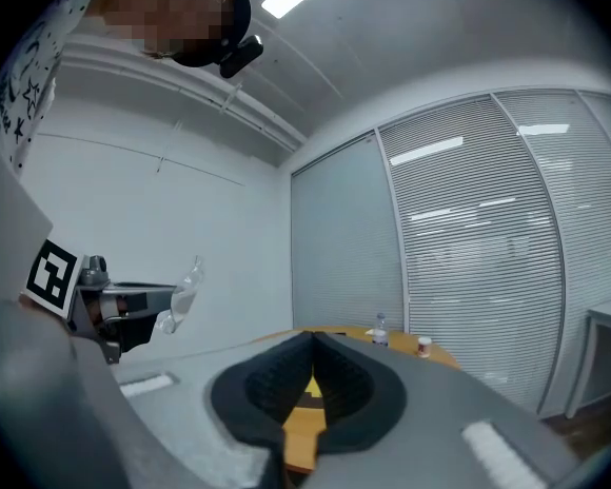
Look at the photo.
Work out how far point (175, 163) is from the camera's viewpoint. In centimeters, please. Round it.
~119 cm
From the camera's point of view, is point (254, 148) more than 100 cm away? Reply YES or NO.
YES
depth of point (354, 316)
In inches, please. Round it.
~45 in
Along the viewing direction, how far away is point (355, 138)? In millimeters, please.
~1355 mm
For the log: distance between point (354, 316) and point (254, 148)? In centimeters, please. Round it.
~229 cm
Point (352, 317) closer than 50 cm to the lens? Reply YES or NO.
NO
